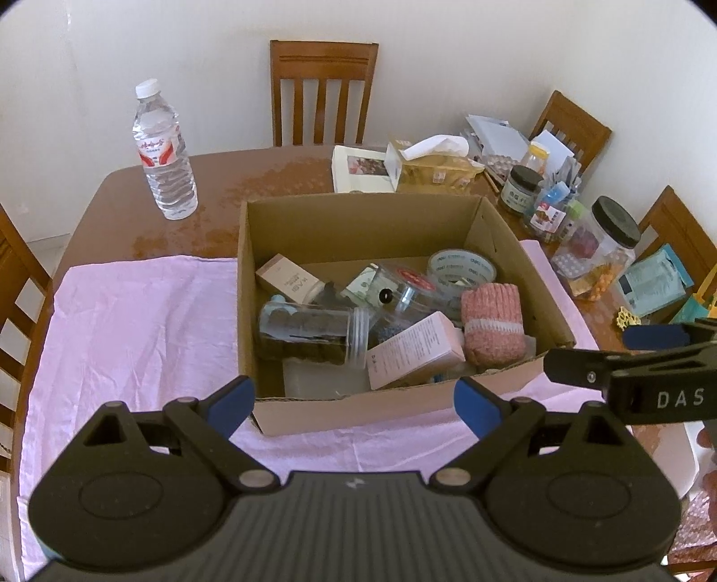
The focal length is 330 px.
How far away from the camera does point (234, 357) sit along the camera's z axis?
0.33 m

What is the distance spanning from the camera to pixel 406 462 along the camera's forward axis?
0.952 ft

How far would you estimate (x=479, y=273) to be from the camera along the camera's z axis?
0.37 metres

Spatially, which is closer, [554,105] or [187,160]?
[187,160]

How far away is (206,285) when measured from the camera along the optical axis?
38.1 centimetres

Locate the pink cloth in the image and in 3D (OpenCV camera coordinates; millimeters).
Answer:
(134, 323), at (-261, 23, 334)

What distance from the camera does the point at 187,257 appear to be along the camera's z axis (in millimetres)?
402

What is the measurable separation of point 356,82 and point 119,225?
1.01 meters

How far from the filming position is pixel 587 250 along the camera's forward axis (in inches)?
16.12

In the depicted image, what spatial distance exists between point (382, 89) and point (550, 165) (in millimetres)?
753

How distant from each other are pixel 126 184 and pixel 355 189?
1.448ft

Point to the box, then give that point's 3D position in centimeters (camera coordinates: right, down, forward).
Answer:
(497,233), at (16.9, -8.4, 36.9)

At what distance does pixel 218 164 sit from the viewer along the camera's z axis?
1.819 feet

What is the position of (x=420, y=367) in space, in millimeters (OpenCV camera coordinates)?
(51, 51, 258)

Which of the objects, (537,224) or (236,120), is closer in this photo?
(537,224)

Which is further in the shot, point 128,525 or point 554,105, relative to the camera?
point 554,105

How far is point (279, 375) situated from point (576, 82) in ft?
5.24

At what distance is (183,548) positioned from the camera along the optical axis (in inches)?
1.47

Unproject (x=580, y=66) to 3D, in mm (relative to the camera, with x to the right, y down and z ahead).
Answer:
(963, -1015, 909)
